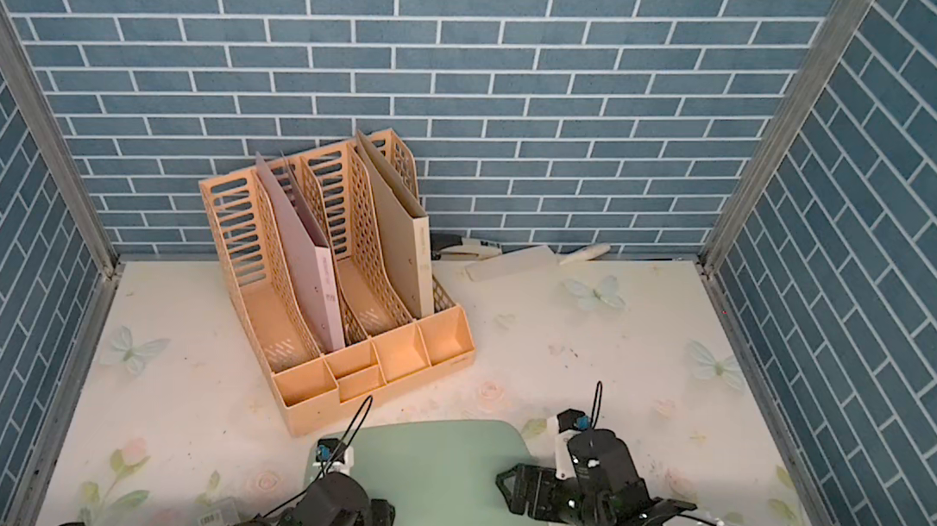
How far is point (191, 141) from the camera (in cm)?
107.2
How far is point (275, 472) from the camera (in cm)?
95.7
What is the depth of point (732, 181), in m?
1.144
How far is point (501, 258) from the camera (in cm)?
123.4
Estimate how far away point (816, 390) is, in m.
0.987
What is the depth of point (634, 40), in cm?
94.1
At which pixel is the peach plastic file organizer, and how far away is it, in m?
(325, 249), 0.824 m
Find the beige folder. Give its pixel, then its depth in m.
(408, 230), 0.880 m
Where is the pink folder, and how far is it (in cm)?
(311, 259), 83.1 cm
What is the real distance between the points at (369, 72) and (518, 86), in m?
0.233
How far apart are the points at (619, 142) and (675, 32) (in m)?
0.192
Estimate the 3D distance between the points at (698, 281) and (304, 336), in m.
0.755
